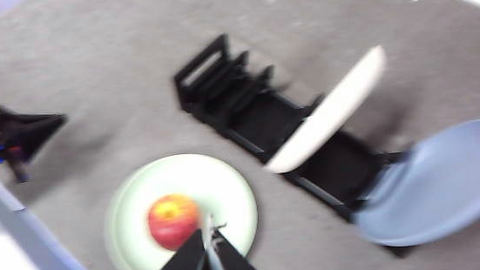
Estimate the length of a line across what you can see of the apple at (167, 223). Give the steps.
Physical size ≈ 7.0 cm
Edges: (154, 237), (191, 200)
Apparent size = sqrt((191 - 154)^2 + (237 - 200)^2) = 52 px
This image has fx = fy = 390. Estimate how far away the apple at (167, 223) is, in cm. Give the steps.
Depth = focal length * physical size / apparent size = 390 * 7.0 / 52 = 52.5 cm
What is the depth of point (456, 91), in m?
0.631
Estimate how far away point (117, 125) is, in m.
0.657
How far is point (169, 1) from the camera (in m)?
0.803
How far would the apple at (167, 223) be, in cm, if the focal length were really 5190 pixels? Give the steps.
Depth = focal length * physical size / apparent size = 5190 * 7.0 / 52 = 698.7 cm
